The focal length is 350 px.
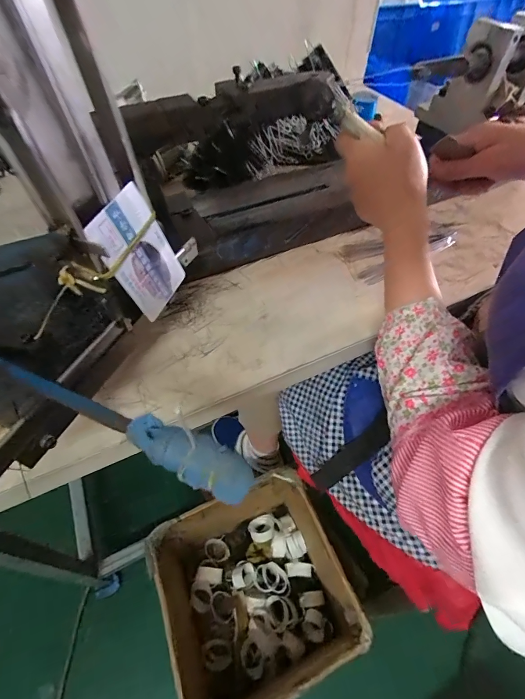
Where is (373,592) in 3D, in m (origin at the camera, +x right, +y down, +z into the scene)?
(0.215, 0.469, 0.677)

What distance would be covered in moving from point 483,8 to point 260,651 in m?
1.960

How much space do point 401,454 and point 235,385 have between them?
0.498 feet

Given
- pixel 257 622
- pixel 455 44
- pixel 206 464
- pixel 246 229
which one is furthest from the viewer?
pixel 455 44

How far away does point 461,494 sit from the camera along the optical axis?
0.181 meters

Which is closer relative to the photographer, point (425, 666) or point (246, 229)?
point (246, 229)

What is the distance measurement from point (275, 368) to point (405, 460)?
0.139 m

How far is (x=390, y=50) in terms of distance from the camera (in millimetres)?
1248

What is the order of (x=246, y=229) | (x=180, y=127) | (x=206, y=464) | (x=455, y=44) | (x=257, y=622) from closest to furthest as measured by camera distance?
(x=206, y=464)
(x=180, y=127)
(x=246, y=229)
(x=257, y=622)
(x=455, y=44)

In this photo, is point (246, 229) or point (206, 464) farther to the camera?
point (246, 229)

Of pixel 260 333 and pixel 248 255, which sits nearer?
pixel 260 333

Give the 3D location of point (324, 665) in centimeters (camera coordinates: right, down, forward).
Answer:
(9.0, 45.9, 50.9)

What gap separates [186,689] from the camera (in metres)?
0.626

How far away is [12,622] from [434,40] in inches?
81.87

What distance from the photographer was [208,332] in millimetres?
366

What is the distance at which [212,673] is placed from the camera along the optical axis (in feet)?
2.130

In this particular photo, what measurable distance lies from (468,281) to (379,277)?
0.105 m

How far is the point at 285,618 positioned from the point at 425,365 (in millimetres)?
690

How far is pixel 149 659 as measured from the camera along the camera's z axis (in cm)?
73.3

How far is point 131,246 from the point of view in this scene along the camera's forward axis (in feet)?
0.796

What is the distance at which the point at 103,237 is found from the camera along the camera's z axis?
8.75 inches

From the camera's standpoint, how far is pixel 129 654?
73.2 centimetres

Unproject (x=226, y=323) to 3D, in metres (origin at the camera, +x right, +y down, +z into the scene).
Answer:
(-0.038, -0.027, 0.374)
